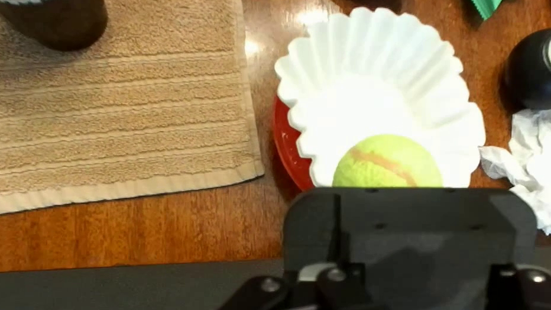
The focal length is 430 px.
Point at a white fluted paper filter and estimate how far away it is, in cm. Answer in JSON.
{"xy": [374, 65], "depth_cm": 30.0}
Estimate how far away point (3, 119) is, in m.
0.314
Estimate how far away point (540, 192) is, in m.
0.362
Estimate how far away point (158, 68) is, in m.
0.337
